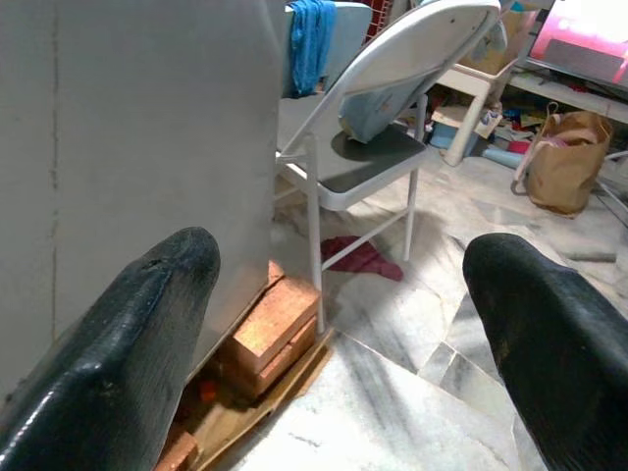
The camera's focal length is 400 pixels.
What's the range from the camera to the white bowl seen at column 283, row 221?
White bowl not found.
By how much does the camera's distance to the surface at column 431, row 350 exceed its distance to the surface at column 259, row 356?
0.278 metres.
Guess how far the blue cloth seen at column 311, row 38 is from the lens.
0.929 metres.
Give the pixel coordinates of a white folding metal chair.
column 392, row 127
